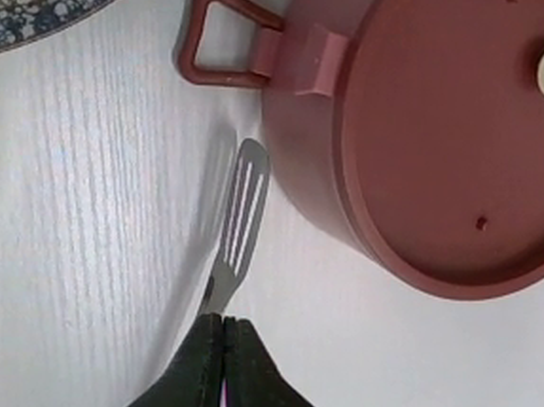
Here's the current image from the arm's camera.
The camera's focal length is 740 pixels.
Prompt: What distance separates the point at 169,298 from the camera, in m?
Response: Looks like 0.32 m.

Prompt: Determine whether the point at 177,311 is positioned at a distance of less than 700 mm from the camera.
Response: Yes.

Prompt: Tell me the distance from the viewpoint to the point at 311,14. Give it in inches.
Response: Maybe 11 in.

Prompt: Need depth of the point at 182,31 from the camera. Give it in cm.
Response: Estimated at 29 cm.

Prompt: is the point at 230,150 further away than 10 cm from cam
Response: Yes.

